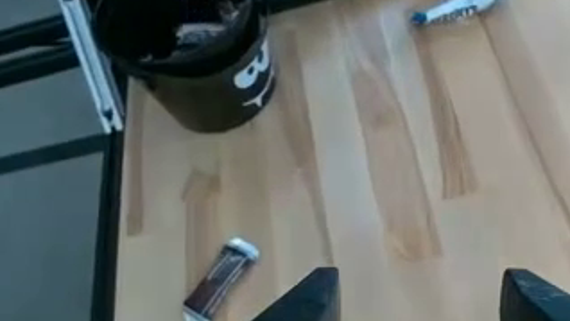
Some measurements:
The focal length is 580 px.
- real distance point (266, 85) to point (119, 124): 0.161 m
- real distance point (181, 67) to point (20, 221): 1.495 m
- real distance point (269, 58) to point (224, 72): 0.070 m
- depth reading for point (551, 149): 0.465 m
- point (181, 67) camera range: 0.498 m
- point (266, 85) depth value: 0.574 m
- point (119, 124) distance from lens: 0.627 m
